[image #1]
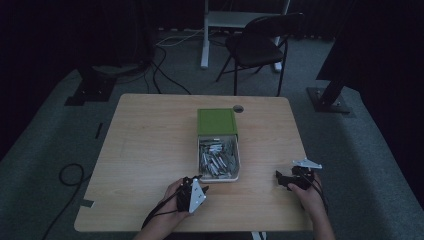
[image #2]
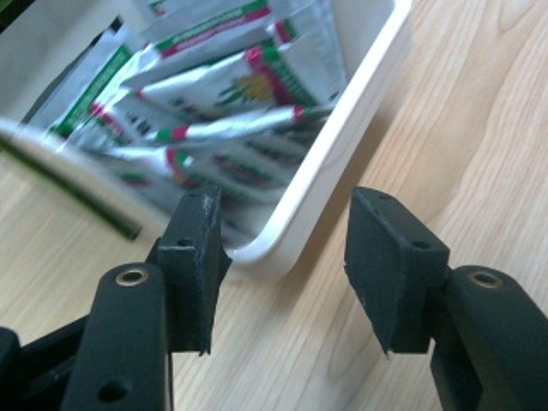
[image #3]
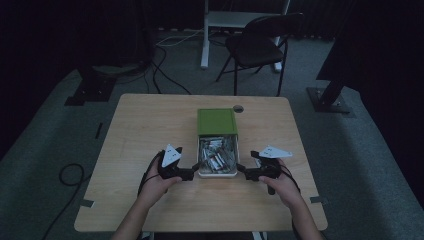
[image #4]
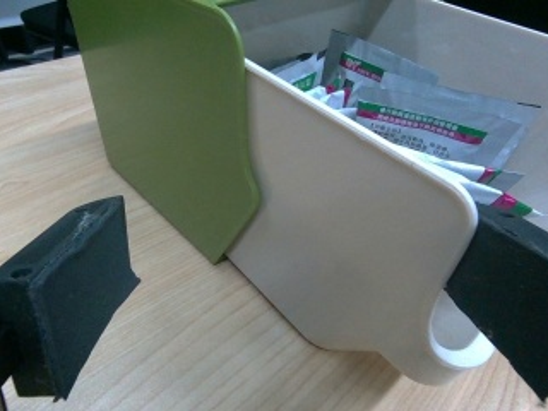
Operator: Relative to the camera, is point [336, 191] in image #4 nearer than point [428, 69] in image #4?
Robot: Yes
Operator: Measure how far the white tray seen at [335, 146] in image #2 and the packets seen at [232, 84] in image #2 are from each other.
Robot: Around 2.2 in
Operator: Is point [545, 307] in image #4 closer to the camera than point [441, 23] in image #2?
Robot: Yes
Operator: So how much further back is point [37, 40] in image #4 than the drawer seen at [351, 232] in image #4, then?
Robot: Around 63.8 in
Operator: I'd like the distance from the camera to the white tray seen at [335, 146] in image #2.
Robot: Around 5.0 in
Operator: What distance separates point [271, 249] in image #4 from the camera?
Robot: Around 6.3 in
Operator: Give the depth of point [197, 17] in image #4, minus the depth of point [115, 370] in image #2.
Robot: 2.8 in
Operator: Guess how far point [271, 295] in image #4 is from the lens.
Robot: Around 7.1 in
